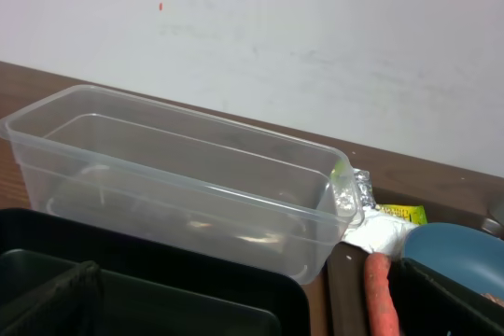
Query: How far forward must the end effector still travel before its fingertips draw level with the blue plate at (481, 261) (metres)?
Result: 0.194
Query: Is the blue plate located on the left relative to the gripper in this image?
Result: no
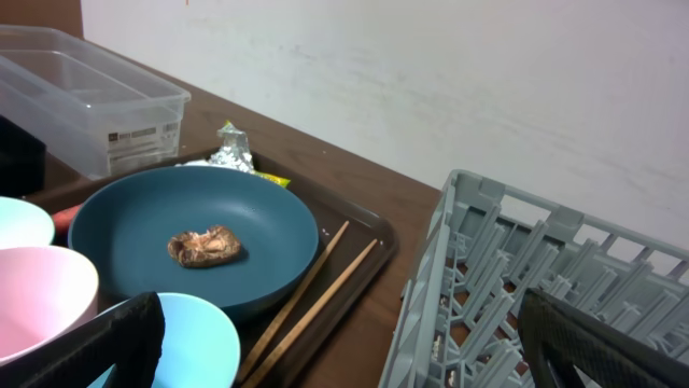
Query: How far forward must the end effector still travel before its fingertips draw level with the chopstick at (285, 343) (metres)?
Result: 0.128
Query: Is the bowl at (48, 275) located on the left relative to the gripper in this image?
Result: yes
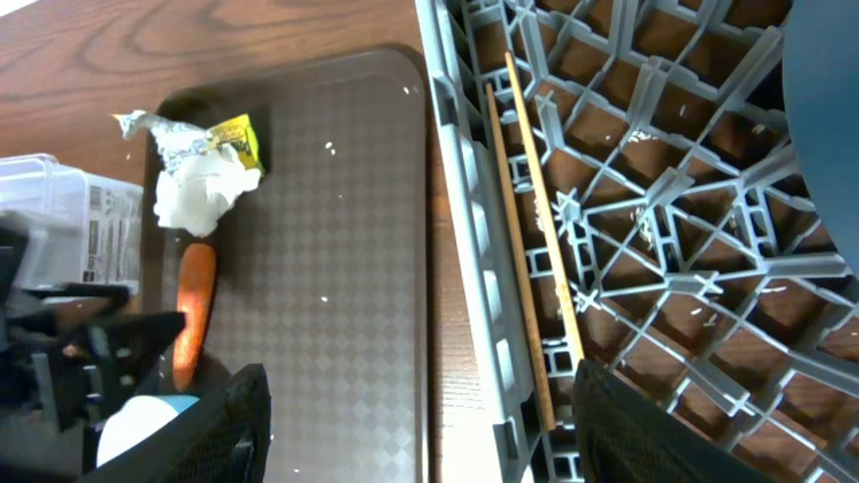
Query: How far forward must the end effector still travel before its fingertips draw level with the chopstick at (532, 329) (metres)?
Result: 0.166
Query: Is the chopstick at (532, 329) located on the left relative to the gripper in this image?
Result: no
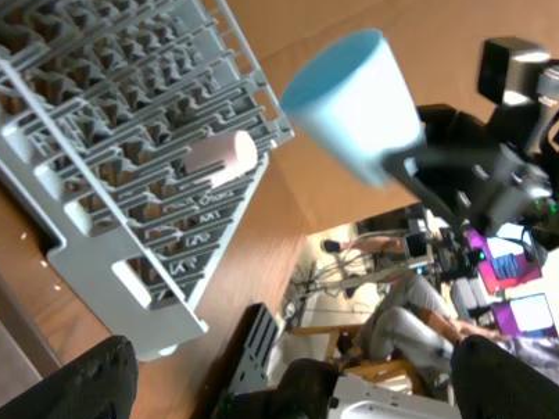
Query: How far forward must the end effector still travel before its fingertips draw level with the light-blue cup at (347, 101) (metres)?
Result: 0.179
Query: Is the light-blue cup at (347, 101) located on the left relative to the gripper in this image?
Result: no
